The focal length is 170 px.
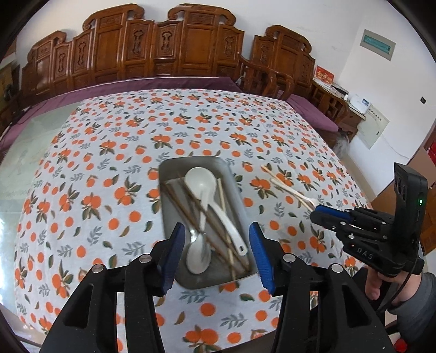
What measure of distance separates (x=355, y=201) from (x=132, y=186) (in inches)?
24.03

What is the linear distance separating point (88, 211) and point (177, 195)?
6.96 inches

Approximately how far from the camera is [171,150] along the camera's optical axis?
0.369 m

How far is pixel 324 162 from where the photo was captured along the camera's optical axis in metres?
0.481

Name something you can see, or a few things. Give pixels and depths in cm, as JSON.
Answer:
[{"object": "rectangular metal tray", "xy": [229, 174], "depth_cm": 29.2}, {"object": "metal spoon", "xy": [198, 255], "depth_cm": 21.7}, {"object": "orange-print white tablecloth", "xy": [109, 152], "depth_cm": 33.2}]

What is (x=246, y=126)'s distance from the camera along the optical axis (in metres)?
0.498

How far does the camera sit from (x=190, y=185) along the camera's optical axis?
290 mm

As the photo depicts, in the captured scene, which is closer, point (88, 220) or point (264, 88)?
point (88, 220)

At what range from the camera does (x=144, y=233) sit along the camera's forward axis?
0.244 metres

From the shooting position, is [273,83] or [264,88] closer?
[273,83]

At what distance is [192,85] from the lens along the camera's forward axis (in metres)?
0.953

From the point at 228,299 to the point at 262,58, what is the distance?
62.66 inches

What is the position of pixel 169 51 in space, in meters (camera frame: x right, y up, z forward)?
(-0.361, 0.997, 0.915)

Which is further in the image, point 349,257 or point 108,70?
point 108,70

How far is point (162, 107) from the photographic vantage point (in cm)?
49.2

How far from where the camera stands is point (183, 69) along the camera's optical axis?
1037 millimetres

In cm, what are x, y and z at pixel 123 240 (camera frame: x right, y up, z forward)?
(-15.0, -9.0, 22.7)

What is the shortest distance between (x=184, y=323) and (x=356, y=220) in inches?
10.84
